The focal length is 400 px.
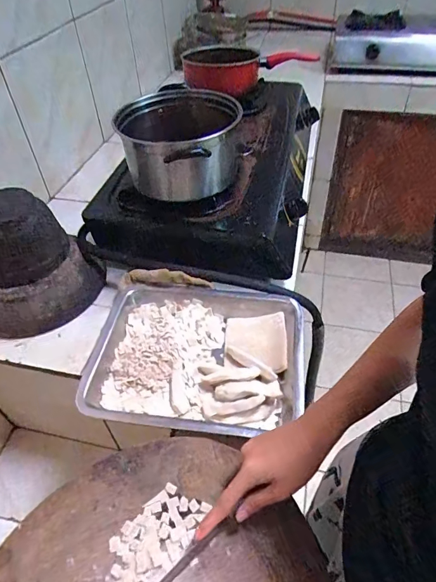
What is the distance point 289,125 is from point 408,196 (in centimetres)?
111.7

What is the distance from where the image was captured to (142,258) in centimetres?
71.1

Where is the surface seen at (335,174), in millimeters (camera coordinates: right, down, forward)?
(519, -516, 1762)

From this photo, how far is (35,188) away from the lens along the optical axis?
0.911 metres

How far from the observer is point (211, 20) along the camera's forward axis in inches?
65.74

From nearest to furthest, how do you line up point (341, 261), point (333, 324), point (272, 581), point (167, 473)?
point (272, 581)
point (167, 473)
point (333, 324)
point (341, 261)

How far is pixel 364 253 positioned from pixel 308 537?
1.783 metres

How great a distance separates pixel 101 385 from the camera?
0.583 m

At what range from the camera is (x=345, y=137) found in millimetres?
1649

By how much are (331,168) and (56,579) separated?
170.1cm

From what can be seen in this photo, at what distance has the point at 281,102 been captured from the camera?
3.474ft

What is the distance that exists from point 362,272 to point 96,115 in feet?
4.472

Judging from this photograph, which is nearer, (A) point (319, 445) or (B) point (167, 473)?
(A) point (319, 445)

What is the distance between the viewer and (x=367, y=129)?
1626 mm

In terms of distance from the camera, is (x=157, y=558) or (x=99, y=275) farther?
(x=99, y=275)

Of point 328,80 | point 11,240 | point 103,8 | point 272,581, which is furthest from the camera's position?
point 328,80

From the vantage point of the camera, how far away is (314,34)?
179.9 cm

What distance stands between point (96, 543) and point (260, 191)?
1.972ft

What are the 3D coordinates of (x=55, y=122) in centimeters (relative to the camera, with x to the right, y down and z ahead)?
(-47.0, -48.6, 115.3)

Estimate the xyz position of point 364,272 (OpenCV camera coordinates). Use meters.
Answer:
(0.713, -0.091, 1.939)

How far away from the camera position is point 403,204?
188.0 centimetres

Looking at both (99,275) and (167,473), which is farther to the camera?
(99,275)

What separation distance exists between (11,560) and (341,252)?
1855 mm
